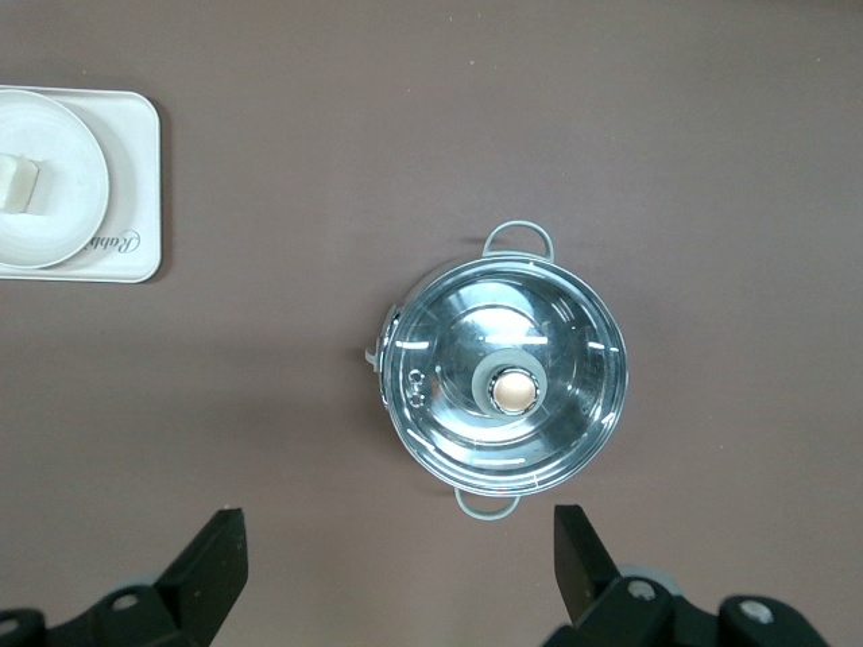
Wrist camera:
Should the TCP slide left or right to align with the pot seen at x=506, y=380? Right
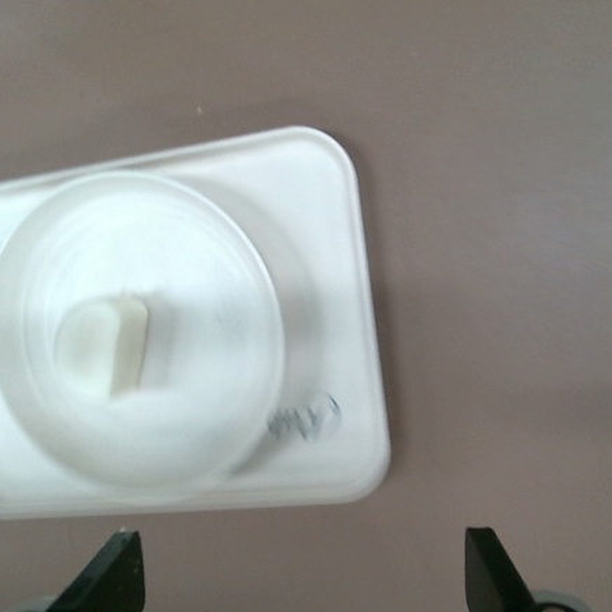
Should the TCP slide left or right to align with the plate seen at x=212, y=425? Left
